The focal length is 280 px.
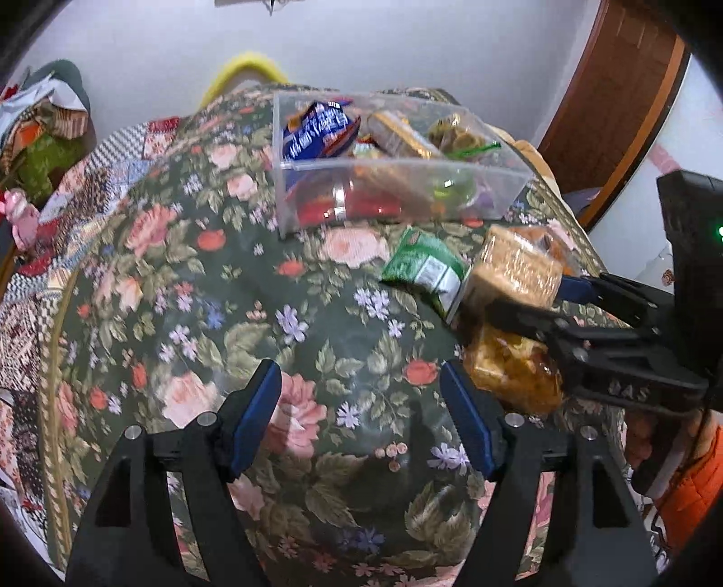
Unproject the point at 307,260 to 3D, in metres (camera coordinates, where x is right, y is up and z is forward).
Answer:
(-0.045, 0.026, 0.222)

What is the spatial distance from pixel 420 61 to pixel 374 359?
163.8 centimetres

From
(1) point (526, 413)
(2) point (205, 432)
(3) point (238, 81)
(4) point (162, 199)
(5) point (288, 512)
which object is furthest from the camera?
(3) point (238, 81)

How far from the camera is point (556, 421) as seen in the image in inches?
5.90

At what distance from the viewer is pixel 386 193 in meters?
0.222

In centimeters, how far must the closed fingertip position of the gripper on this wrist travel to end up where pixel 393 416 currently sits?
5.2

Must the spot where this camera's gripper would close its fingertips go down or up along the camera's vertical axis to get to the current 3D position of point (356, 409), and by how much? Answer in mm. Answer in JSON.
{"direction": "down", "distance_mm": 36}

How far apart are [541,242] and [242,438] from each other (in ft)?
0.829

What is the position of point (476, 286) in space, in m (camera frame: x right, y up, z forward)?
(0.068, 0.003, 0.156)

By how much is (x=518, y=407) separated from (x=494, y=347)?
0.049 metres

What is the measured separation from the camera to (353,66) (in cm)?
107.2

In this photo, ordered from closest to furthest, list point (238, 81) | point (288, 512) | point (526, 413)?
point (288, 512)
point (526, 413)
point (238, 81)

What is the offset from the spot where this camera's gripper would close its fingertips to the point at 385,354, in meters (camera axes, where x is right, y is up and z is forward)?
(0.015, -0.006, 0.048)

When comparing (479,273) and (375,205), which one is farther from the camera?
(375,205)

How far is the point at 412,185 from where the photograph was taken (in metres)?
0.220

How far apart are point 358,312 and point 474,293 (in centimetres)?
8.0

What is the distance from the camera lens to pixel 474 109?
1.463 m

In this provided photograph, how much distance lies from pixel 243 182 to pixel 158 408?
231 millimetres

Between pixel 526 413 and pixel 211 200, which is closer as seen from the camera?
pixel 526 413

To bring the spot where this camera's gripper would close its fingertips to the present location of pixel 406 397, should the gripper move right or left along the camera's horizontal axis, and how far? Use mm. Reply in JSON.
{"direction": "right", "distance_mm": 27}

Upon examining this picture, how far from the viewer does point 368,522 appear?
0.116 metres

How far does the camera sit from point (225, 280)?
8.13 inches

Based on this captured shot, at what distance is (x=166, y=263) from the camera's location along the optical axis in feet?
0.662

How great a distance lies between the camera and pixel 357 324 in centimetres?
18.9

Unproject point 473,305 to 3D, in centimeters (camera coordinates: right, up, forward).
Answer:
(7.2, -0.9, 17.0)

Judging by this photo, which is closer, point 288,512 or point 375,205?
point 288,512

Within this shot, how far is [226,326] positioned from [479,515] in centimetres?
21.3
